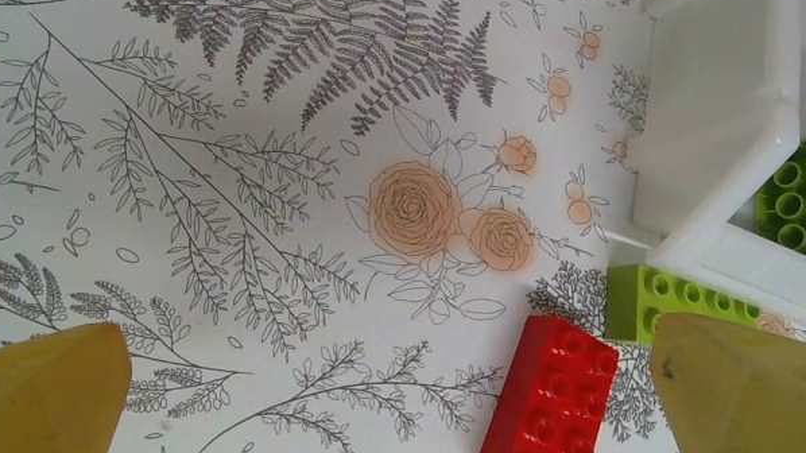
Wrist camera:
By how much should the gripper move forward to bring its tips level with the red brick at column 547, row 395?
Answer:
About 62 mm.
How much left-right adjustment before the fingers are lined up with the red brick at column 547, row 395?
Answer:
Around 59 mm right.
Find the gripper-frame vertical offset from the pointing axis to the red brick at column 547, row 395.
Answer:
89 mm down.
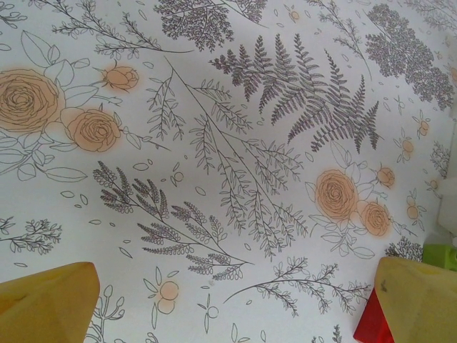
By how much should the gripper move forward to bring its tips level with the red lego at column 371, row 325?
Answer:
About 54 mm.
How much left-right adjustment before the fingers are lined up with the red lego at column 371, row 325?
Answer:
Around 94 mm right.
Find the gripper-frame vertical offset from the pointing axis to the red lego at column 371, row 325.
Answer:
104 mm down.
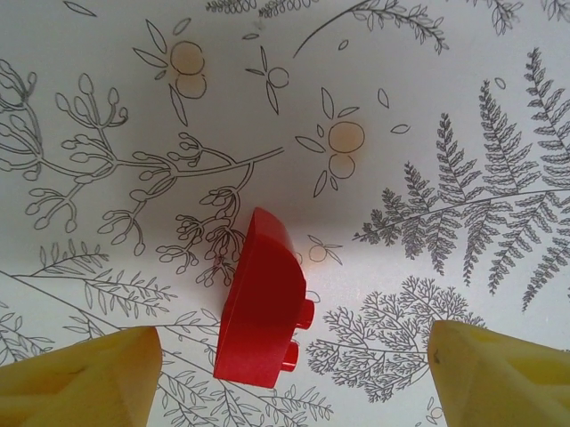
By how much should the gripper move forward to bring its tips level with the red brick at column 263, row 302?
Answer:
About 8 mm.
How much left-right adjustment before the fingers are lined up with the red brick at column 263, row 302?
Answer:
Around 9 mm left.
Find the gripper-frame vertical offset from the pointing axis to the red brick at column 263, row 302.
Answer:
6 mm up.
